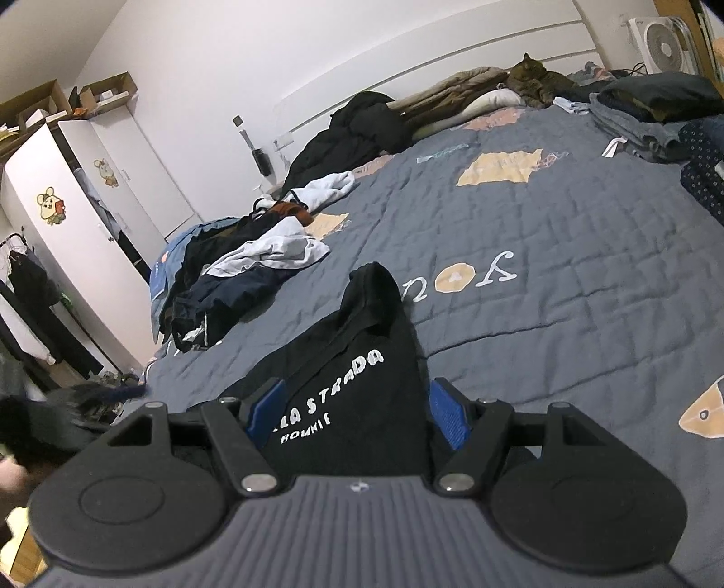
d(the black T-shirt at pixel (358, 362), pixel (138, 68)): 265.9 centimetres
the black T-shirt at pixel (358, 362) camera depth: 34.6 centimetres
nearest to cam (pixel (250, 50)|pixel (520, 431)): pixel (520, 431)
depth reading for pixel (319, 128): 165.2 centimetres
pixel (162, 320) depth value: 117.6 centimetres
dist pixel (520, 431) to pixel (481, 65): 167.3 centimetres
